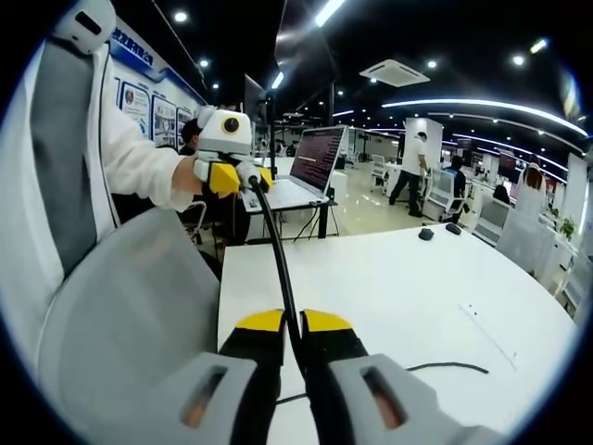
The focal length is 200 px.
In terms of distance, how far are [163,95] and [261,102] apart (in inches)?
69.09

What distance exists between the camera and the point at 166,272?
0.292 m

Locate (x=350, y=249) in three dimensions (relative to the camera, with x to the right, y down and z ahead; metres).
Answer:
(0.177, 0.086, 0.624)

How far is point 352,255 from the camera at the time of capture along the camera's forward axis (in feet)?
1.947

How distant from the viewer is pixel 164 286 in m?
0.272

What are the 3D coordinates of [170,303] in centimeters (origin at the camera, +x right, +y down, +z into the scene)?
(-22.1, 13.9, 26.7)

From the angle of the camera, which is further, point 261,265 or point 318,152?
point 318,152

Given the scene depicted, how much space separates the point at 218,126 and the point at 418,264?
64.3 centimetres

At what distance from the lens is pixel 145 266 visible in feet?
0.803

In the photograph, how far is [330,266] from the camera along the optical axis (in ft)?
1.771

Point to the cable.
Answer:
(281, 277)

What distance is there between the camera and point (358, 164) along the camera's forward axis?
5.555 meters

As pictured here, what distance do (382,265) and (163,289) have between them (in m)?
0.557

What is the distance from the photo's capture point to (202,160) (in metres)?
0.200

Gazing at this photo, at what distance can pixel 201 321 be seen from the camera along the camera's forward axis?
321 millimetres

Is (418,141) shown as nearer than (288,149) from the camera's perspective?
Yes

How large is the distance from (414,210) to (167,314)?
3751 millimetres

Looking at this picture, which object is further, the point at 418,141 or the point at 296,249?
the point at 418,141
